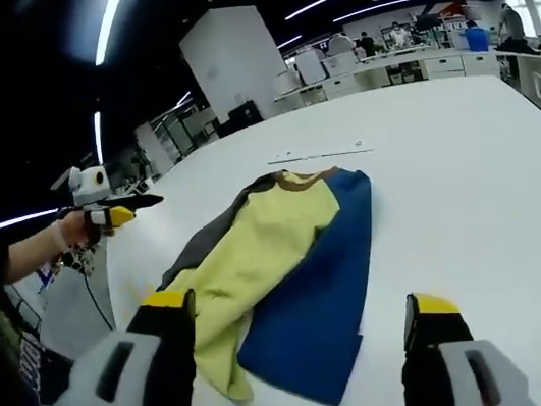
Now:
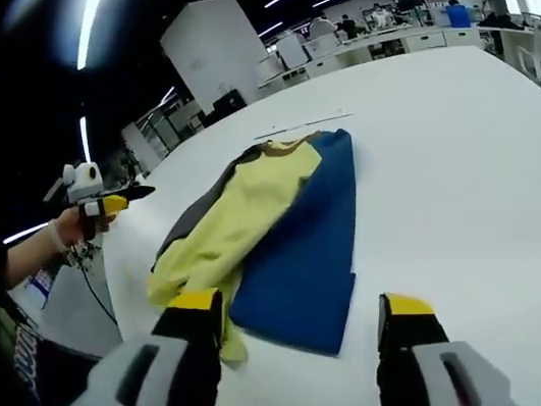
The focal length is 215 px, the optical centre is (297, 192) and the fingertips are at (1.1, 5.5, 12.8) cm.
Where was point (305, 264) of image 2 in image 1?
[315, 320]
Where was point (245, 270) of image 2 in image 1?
[254, 315]
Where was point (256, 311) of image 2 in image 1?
[265, 360]
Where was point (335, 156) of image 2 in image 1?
[353, 203]
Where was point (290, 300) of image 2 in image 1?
[299, 354]
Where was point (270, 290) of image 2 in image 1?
[280, 341]
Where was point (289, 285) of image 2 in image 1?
[299, 338]
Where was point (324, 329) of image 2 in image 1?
[328, 382]
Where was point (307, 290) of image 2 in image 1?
[315, 346]
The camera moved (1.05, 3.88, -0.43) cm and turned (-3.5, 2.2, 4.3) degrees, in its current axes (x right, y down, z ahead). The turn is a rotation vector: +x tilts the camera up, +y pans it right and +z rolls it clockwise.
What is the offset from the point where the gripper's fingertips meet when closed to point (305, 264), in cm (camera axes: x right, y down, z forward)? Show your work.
Match in image 1: (315, 320)
Lens distortion: too large to triangulate
Depth: about 17.6 cm
Right of the camera: about 0.7 cm
Down from the camera: about 6.1 cm
From the fingertips = (right, down, depth) - fingertips = (0.7, 6.1, 17.6) - (1.1, 5.5, 12.8) = (-0.4, 0.6, 4.8) cm
Between the fingers? no
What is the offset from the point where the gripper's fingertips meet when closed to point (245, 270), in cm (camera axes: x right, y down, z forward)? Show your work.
Match in image 1: (254, 315)
Lens distortion: too large to triangulate
Depth: about 19.8 cm
Right of the camera: about -5.2 cm
Down from the camera: about 7.7 cm
From the fingertips = (right, down, depth) - fingertips = (-5.2, 7.7, 19.8) - (1.1, 5.5, 12.8) = (-6.3, 2.2, 7.0) cm
Between the fingers? no
